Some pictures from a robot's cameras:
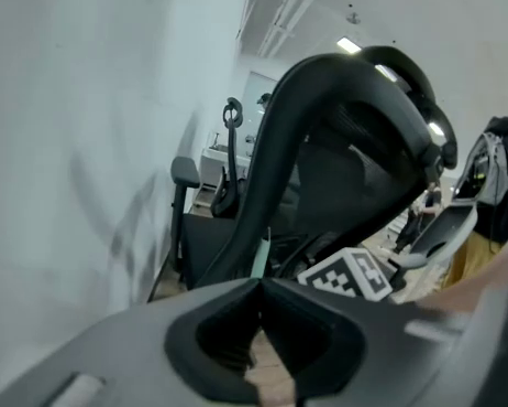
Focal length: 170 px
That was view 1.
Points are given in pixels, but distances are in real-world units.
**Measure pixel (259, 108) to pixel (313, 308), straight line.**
304.3 cm.

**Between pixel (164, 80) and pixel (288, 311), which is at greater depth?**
Pixel (164, 80).

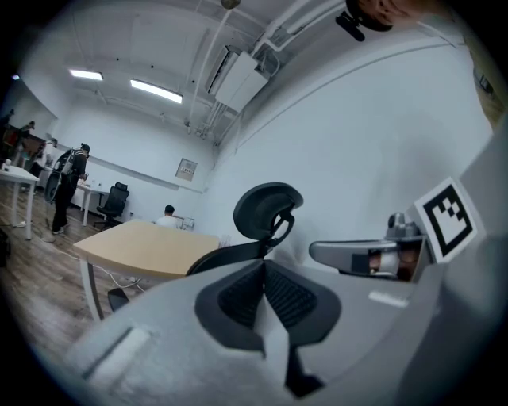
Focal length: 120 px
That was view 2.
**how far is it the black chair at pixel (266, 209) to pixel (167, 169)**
383.4 cm.

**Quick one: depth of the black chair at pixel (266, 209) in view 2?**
34.5 cm.

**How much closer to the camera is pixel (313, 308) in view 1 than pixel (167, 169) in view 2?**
286.7 cm.

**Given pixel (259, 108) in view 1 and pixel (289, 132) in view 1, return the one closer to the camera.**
Pixel (289, 132) in view 1.

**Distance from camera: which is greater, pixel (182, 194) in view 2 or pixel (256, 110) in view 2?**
Pixel (182, 194) in view 2.

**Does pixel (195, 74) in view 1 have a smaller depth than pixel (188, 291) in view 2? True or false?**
False.

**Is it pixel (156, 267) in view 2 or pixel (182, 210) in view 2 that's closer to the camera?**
Pixel (156, 267) in view 2.

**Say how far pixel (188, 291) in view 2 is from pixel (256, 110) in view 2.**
244.2 cm.

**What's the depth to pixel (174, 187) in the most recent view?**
306.0 cm.

